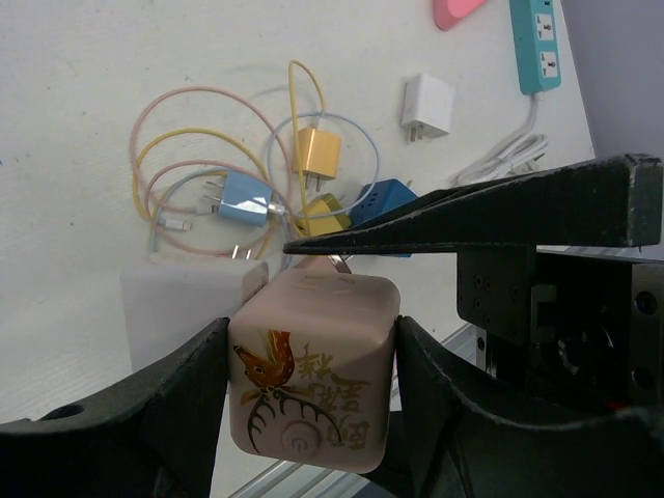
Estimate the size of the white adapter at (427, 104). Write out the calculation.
Actual size ≈ 6.7 cm
Endpoints: (424, 136), (430, 75)
Apparent size = sqrt((430 - 424)^2 + (136 - 75)^2) = 61 px
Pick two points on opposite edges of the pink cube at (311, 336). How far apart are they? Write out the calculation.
Actual size ≈ 7.3 cm
Endpoints: (300, 461), (318, 268)
Apparent size = sqrt((318 - 300)^2 + (461 - 268)^2) = 194 px
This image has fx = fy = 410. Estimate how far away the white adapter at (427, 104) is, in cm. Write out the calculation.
Depth = focal length * actual size / apparent size = 410 * 6.7 / 61 = 45.0 cm
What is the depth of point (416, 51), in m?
0.482
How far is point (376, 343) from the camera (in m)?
0.123
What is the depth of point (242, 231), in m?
0.389
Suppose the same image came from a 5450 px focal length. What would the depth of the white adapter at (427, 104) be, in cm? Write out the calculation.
Depth = focal length * actual size / apparent size = 5450 * 6.7 / 61 = 598.6 cm
